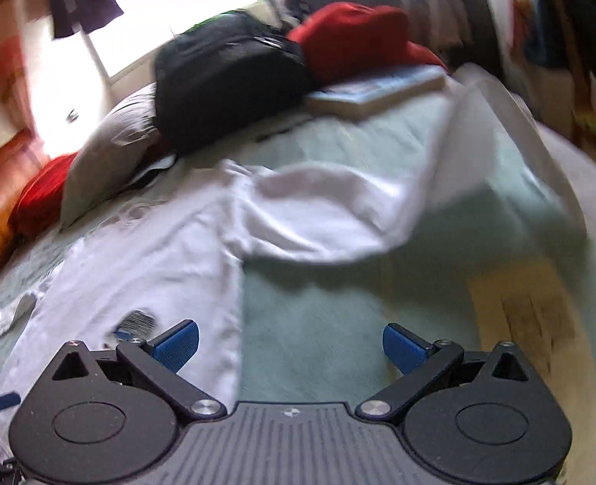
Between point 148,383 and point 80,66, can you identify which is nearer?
point 148,383

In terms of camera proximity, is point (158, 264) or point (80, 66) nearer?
point (158, 264)

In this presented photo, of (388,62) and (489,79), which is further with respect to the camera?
(388,62)

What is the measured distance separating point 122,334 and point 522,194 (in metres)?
0.369

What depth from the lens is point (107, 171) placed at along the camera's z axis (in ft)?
2.023

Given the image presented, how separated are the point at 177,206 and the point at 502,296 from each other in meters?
0.372

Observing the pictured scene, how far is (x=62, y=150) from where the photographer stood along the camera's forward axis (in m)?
1.489

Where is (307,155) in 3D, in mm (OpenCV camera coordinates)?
(12, -112, 361)

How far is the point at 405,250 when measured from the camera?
191 millimetres

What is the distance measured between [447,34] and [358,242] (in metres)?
1.630

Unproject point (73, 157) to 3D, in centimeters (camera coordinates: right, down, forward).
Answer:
(-107.2, -42.8, 102.2)

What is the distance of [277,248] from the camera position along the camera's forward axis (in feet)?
0.726

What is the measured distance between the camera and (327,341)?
0.529 feet

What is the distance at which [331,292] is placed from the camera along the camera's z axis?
186mm

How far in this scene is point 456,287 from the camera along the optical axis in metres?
0.157

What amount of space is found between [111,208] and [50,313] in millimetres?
316

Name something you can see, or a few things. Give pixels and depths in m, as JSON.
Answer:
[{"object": "sleeve", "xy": [320, 215], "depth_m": 0.247}]

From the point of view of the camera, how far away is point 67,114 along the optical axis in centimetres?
152.0
